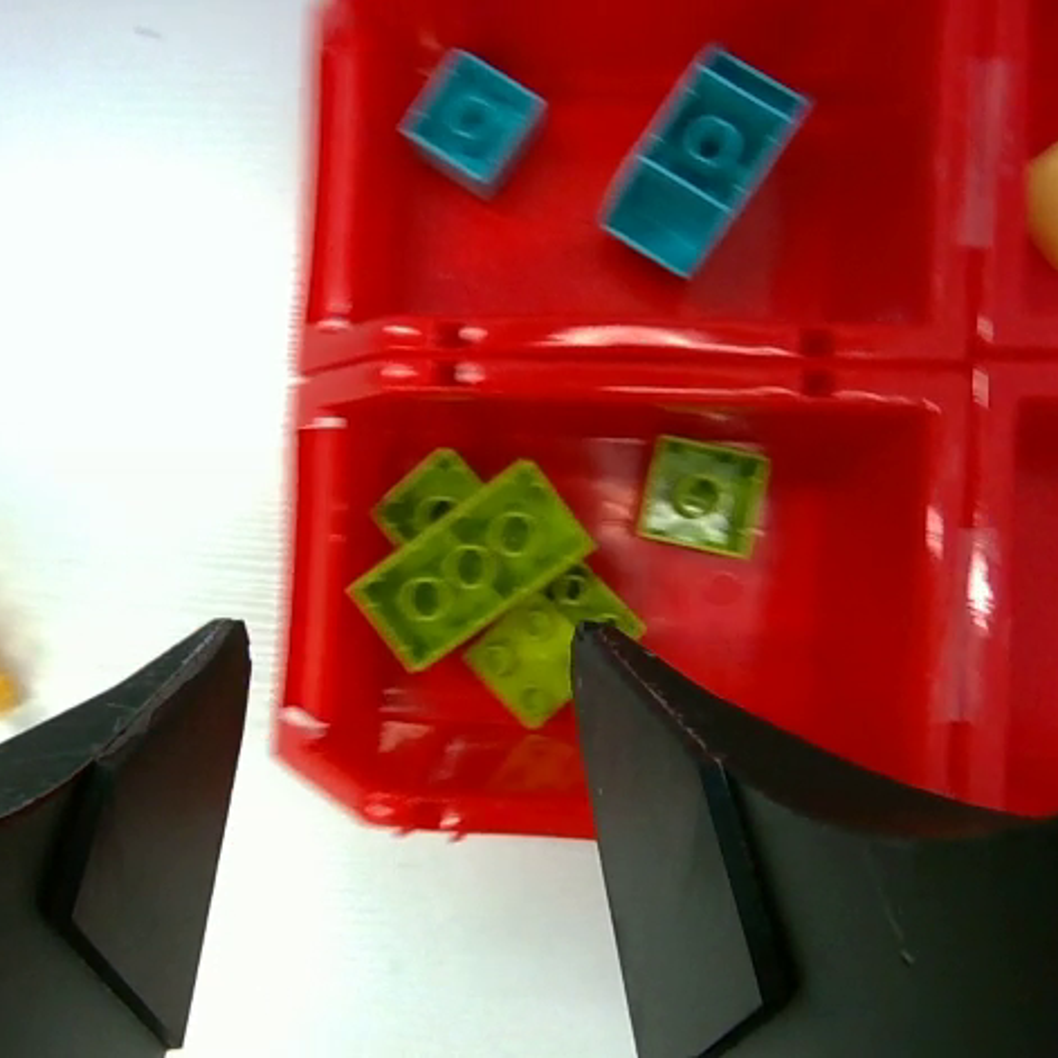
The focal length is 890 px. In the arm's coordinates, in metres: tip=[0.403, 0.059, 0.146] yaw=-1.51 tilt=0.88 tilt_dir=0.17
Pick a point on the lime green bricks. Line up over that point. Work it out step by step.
Lime green bricks: pixel (470, 569)
Where the gripper would land: (458, 594)
Gap right in the image ≈ 0.003 m
Gap up in the image ≈ 0.008 m
Image right, in the arm's axes = (cos(yaw), sin(yaw)) = (cos(-1.51), sin(-1.51)) = (0.061, -0.998)
Image up, in the arm's axes = (-sin(yaw), cos(yaw)) = (0.998, 0.061)
Move = gap right · image right + gap up · image up = 0.003 · (0.061, -0.998) + 0.008 · (0.998, 0.061) = (0.008, -0.003) m
Goal = tip + move = (0.403, 0.059) + (0.008, -0.003) = (0.411, 0.056) m
Length of the move = √(0.008² + (-0.003)²) = 0.009 m
Lined up before the move (within 0.02 m)? 0.009 < 0.02, so yes
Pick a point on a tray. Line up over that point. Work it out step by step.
Tray: pixel (639, 358)
Where the gripper would land: (458, 594)
Gap right in the image ≈ 0.047 m
Gap up in the image ≈ 0.060 m
Image right, in the arm's axes = (cos(yaw), sin(yaw)) = (cos(-1.51), sin(-1.51)) = (0.061, -0.998)
Image up, in the arm's axes = (-sin(yaw), cos(yaw)) = (0.998, 0.061)
Move = gap right · image right + gap up · image up = 0.047 · (0.061, -0.998) + 0.060 · (0.998, 0.061) = (0.063, -0.043) m
Goal = tip + move = (0.403, 0.059) + (0.063, -0.043) = (0.466, 0.016) m
Length of the move = √(0.063² + (-0.043)²) = 0.076 m
Lined up before the move (within 0.02 m)? 0.076 ≥ 0.02, so no
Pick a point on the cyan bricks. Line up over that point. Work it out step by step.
Cyan bricks: pixel (704, 129)
Where the gripper would land: (458, 594)
Gap right in the image ≈ 0.070 m
Gap up in the image ≈ 0.132 m
Image right, in the arm's axes = (cos(yaw), sin(yaw)) = (cos(-1.51), sin(-1.51)) = (0.061, -0.998)
Image up, in the arm's axes = (-sin(yaw), cos(yaw)) = (0.998, 0.061)
Move = gap right · image right + gap up · image up = 0.070 · (0.061, -0.998) + 0.132 · (0.998, 0.061) = (0.136, -0.062) m
Goal = tip + move = (0.403, 0.059) + (0.136, -0.062) = (0.539, -0.003) m
Length of the move = √(0.136² + (-0.062)²) = 0.149 m
Lined up before the move (within 0.02 m)? 0.149 ≥ 0.02, so no
